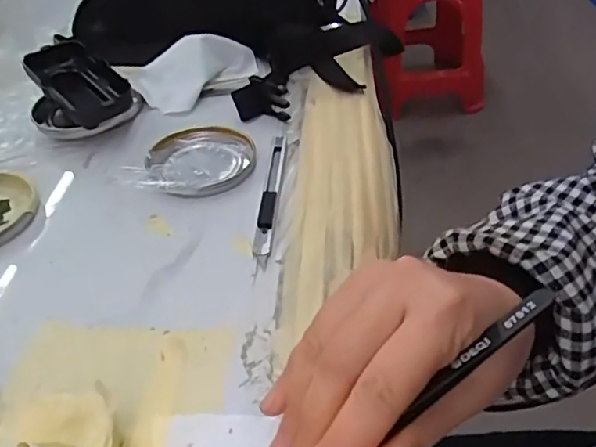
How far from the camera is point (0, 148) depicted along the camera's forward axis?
0.462 metres

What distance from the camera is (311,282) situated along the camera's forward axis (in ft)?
1.092

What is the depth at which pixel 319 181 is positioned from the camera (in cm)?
40.1

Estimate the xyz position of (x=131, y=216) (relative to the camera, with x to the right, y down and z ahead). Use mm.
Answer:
(-108, -5, 379)

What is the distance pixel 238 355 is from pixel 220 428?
4.2 cm

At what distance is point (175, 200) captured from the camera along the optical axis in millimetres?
389

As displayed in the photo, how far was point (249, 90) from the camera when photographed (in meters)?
0.476

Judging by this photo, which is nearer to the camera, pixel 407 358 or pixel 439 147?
pixel 407 358

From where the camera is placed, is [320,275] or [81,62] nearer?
[320,275]

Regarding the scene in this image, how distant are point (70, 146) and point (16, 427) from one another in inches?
10.51

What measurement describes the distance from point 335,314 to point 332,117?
0.260m

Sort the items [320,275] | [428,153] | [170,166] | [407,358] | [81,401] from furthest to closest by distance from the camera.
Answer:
1. [428,153]
2. [170,166]
3. [320,275]
4. [81,401]
5. [407,358]

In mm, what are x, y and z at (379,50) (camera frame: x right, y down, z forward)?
(75, -158, 530)

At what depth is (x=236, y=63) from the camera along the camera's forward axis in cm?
54.6

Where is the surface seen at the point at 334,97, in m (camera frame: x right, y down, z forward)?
(0.031, -0.107, 0.496)

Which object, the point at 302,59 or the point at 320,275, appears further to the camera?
the point at 302,59

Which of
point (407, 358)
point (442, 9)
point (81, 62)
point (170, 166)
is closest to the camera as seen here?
point (407, 358)

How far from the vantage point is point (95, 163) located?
1.488ft

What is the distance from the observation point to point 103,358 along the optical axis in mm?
307

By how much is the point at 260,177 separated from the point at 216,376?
166 millimetres

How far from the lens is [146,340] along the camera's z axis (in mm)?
314

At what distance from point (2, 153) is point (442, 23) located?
210.9 cm

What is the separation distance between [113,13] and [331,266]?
0.441m
